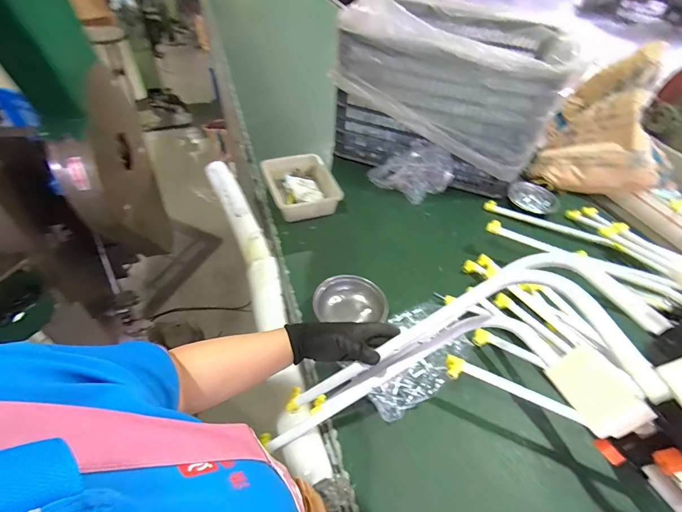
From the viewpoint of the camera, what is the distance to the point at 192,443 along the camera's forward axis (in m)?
0.229

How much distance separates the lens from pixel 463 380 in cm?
64.9

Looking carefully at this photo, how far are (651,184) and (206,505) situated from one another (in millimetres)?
1319

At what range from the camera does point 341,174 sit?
124.1cm

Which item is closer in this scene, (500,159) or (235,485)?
(235,485)

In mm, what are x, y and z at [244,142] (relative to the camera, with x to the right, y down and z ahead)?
(-334, -393, 1194)

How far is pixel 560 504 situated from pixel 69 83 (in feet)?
4.225

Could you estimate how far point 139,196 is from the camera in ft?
3.055

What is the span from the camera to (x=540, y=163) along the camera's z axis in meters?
1.166

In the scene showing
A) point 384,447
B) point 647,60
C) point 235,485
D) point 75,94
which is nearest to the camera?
point 235,485

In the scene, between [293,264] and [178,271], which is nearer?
[293,264]

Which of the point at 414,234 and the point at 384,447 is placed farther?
the point at 414,234

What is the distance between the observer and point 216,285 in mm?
1846

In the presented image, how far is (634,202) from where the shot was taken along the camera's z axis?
1066 mm

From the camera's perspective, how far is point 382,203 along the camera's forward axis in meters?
0.990

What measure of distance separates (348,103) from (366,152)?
17.1cm

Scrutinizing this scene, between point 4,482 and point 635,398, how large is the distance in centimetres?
35.5

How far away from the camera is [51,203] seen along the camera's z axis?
0.782 metres

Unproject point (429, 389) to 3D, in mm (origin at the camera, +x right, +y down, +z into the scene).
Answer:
(166, 249, 643)

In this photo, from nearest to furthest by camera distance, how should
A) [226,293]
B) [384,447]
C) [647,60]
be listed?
[384,447]
[647,60]
[226,293]

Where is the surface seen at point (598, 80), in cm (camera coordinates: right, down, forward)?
(85.2, -58.1, 114.0)

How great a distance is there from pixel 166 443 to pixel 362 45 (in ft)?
3.077

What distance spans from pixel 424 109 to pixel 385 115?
113 millimetres
